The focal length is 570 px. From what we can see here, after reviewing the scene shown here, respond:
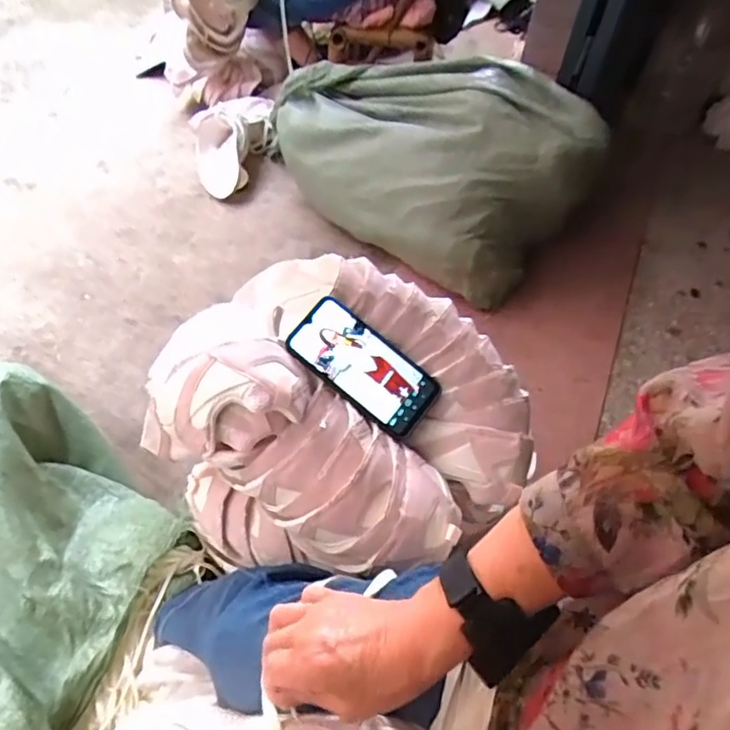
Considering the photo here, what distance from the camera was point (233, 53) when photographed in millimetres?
1642

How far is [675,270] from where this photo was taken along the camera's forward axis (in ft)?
4.428

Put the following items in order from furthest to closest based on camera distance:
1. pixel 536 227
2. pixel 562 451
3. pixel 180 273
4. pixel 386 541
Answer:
pixel 180 273, pixel 536 227, pixel 562 451, pixel 386 541

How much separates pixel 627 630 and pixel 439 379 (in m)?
0.370

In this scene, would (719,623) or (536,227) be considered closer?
(719,623)

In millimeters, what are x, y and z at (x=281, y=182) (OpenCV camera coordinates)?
(-229, -500, 1546)

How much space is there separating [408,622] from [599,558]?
0.392ft

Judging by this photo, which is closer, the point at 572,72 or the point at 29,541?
the point at 29,541

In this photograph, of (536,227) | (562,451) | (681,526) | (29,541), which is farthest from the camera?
(536,227)

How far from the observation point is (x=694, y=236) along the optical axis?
141.3 cm

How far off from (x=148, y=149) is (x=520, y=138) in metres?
1.104

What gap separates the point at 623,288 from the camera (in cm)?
132.9

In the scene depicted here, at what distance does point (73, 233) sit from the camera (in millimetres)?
1434

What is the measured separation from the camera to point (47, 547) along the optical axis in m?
0.722

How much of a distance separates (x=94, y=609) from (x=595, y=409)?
3.000 ft

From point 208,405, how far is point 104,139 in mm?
1513

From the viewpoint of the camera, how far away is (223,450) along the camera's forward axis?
1.867ft

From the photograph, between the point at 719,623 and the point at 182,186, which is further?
the point at 182,186

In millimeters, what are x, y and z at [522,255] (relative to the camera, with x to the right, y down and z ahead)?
(345, -239, 1238)

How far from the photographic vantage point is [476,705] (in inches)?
15.12

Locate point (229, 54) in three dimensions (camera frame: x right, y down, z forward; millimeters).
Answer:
(-393, -901, 1641)

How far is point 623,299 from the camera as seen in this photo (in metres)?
1.338

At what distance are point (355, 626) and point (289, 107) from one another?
4.033 feet
